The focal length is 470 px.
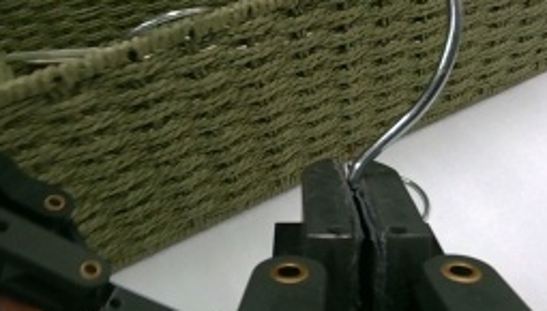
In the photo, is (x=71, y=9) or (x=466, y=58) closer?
(x=466, y=58)

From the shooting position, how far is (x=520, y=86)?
322 millimetres

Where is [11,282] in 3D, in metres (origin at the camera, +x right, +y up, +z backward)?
(-0.067, -0.033, -0.124)

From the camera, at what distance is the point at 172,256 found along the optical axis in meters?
0.26

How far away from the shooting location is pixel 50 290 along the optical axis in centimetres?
12.6

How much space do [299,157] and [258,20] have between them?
0.291 ft

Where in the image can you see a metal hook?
[453,26]

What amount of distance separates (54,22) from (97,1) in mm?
40

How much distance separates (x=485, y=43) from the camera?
0.28 metres

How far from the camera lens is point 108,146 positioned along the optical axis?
0.697 feet

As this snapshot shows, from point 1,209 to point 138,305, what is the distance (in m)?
0.04

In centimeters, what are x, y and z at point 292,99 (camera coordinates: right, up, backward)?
(1.1, 2.9, -24.4)

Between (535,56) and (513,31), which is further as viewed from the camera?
(535,56)

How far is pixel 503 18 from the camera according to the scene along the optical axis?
274 mm

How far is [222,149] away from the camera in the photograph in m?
0.24

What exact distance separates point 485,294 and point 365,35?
197 mm

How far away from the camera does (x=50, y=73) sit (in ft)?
0.61

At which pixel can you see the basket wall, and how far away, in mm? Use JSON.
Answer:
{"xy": [239, 106], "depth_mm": 231}

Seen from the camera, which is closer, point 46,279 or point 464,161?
point 46,279
